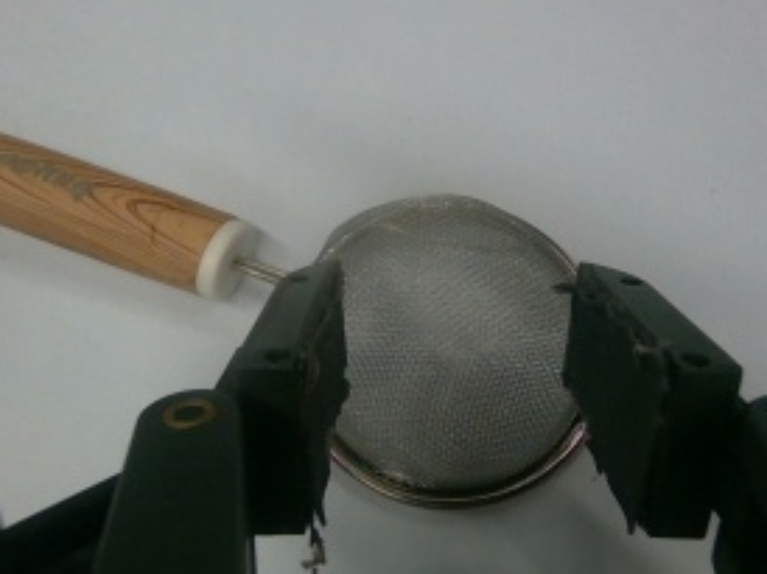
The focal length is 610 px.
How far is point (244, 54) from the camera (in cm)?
17.5
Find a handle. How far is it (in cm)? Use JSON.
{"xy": [23, 186], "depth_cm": 13.6}
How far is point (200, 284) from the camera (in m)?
0.134
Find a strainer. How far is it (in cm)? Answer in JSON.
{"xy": [457, 429], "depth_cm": 11.3}
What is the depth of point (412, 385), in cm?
11.8
